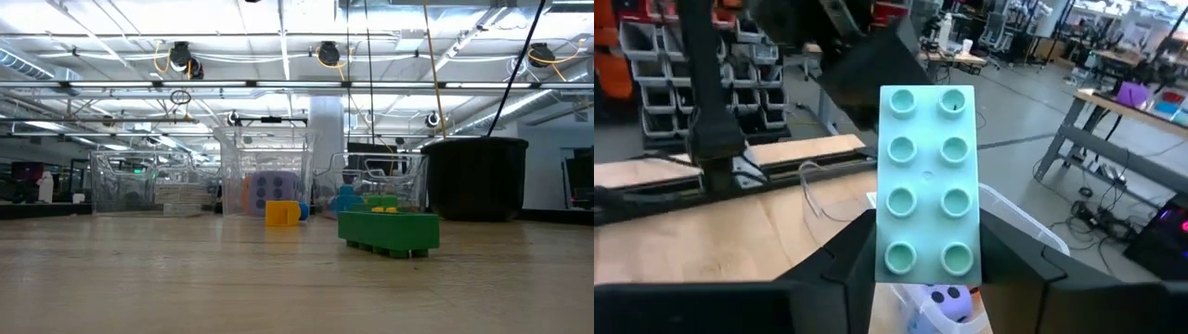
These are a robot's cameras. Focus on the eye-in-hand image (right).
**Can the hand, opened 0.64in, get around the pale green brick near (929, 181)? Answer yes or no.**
no

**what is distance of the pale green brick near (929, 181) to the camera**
approximately 3.8in

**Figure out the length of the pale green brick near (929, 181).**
approximately 2.5in

